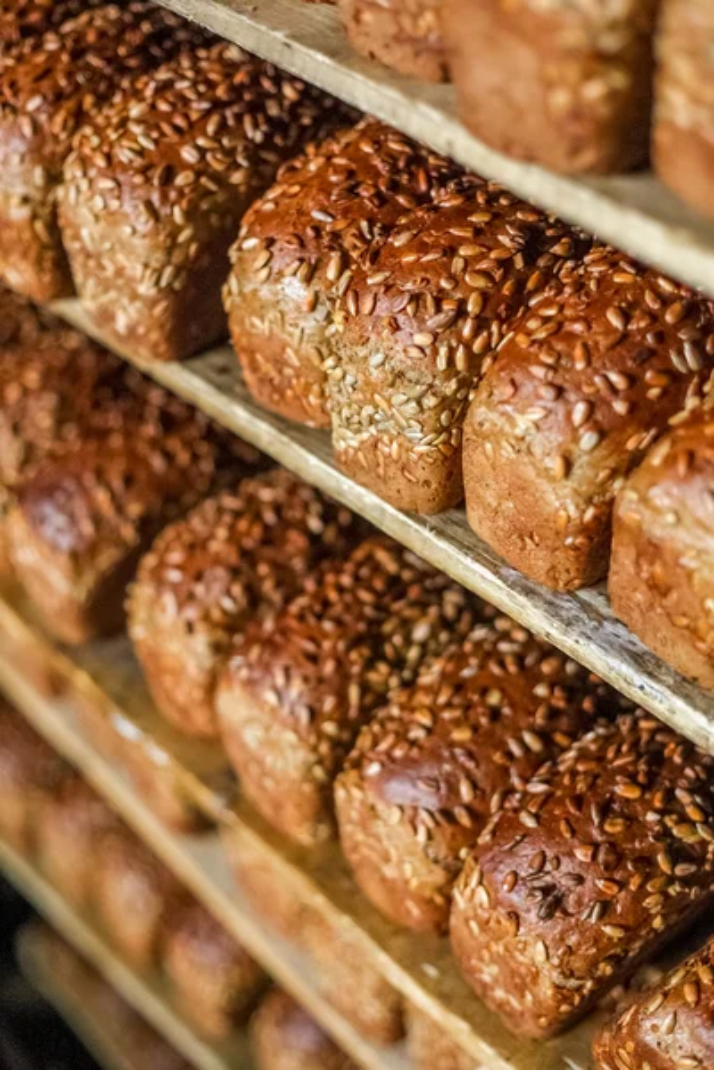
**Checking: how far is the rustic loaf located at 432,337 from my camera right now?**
858 millimetres

